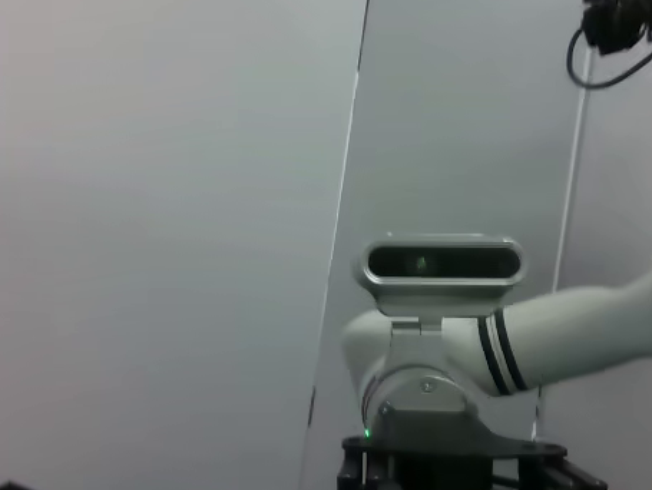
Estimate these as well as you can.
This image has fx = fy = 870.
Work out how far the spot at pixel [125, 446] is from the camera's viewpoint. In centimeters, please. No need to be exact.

90cm.

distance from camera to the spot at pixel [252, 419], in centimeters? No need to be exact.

90cm.

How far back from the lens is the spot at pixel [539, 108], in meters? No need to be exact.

1.43m.

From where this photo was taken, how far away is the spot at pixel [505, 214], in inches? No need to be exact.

56in.

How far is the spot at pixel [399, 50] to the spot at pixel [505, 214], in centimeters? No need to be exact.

35cm.

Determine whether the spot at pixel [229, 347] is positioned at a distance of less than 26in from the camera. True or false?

False.

